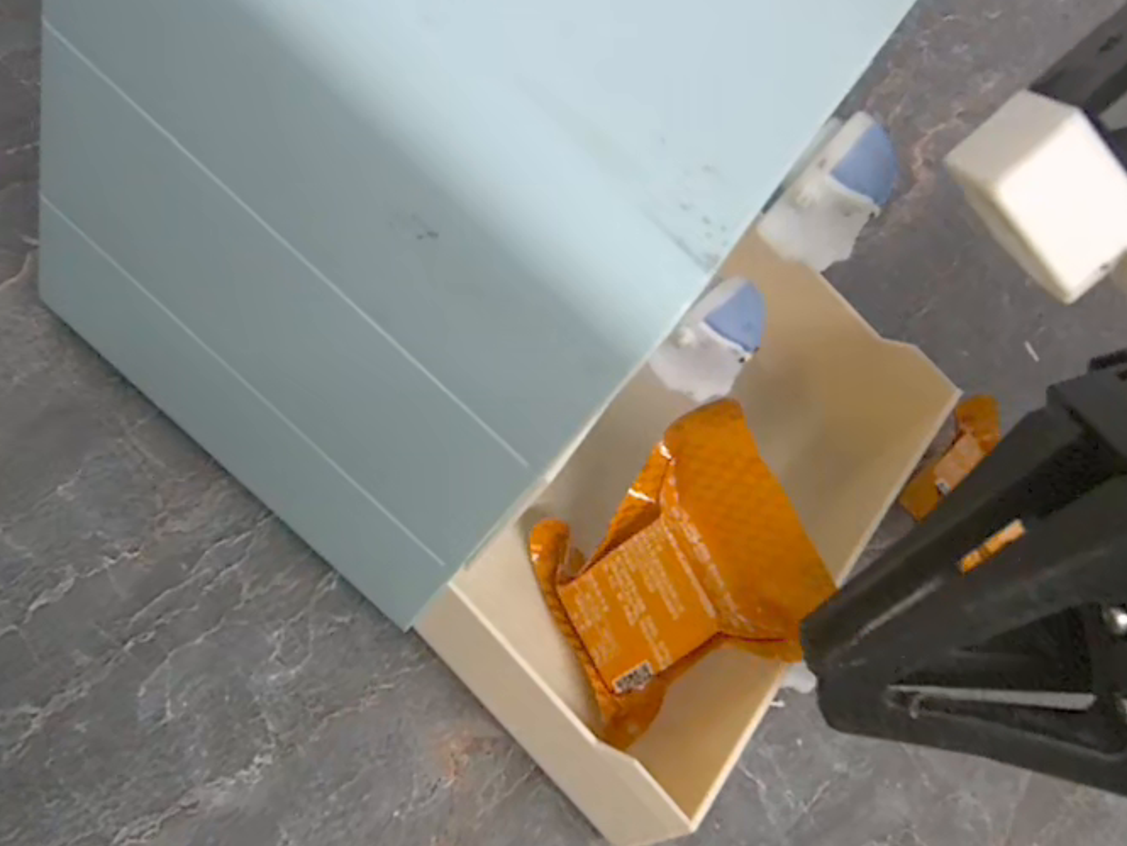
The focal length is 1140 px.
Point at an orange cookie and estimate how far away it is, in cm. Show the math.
Location: (692, 550)
Endpoints: (563, 628), (795, 509)
Size in the image = sqrt((795 - 563)**2 + (628 - 509)**2) = 261 px
True size ~ 7.3 cm
Depth = focal length * true size / size in the image = 1140 * 7.3 / 261 = 31.9 cm
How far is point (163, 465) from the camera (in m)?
0.308
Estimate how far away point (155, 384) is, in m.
0.298
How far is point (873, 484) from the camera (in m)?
0.353
